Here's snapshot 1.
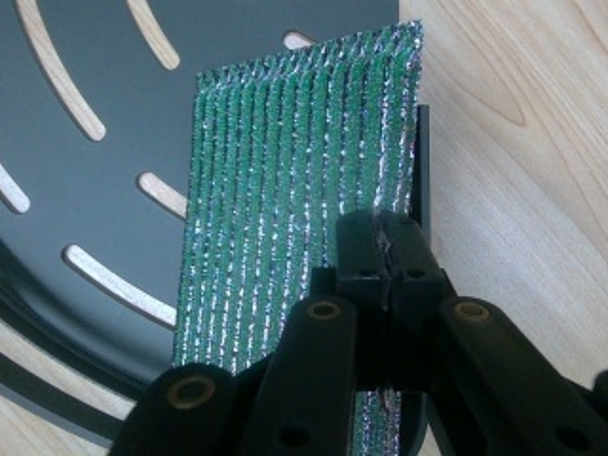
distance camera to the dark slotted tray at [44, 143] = 16.7 cm
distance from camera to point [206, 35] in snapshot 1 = 16.7 cm
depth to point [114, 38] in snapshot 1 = 16.7 cm
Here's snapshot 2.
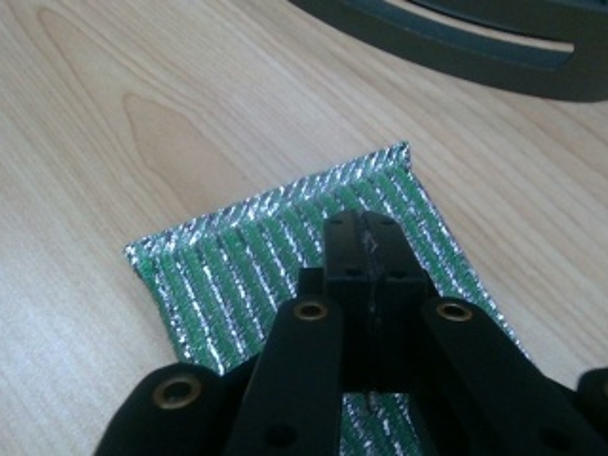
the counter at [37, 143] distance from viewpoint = 14.4 cm
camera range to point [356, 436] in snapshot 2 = 9.1 cm
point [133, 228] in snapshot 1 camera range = 16.7 cm
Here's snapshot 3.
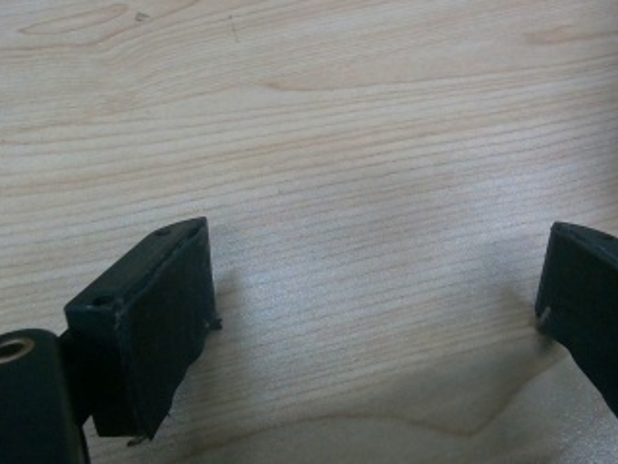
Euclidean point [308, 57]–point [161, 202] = 6.6 cm
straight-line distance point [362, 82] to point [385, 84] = 0.7 cm
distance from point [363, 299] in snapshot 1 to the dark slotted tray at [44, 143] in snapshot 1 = 15.0 cm
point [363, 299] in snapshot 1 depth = 7.9 cm
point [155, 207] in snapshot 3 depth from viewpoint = 11.5 cm
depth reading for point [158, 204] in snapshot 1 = 16.7 cm
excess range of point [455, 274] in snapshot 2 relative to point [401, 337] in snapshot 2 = 4.9 cm
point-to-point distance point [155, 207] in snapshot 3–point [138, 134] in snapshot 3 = 2.7 cm
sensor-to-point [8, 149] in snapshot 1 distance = 16.7 cm
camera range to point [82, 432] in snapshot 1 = 12.9 cm
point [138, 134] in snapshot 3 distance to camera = 12.7 cm
